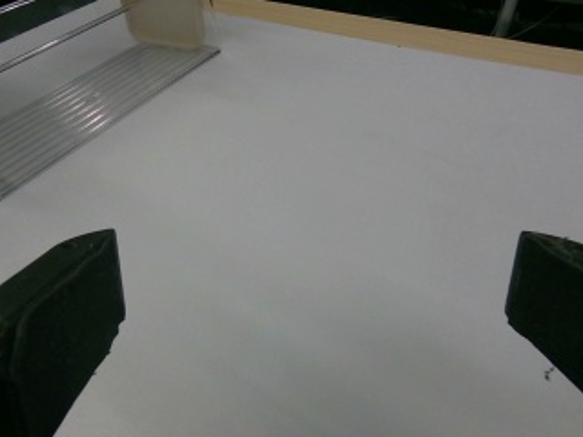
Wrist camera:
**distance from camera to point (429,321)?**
Around 18 centimetres

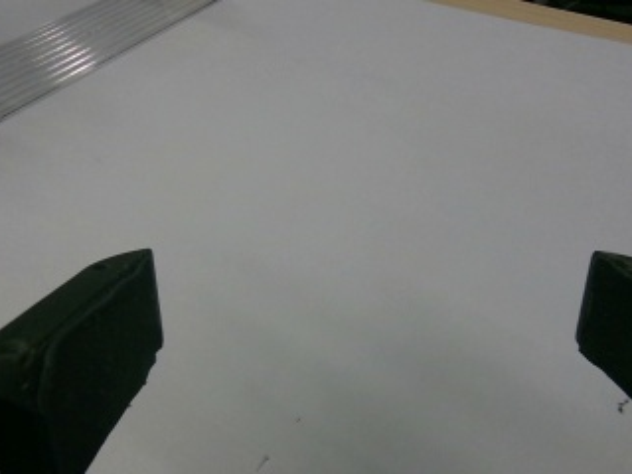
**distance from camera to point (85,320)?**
Around 6 centimetres

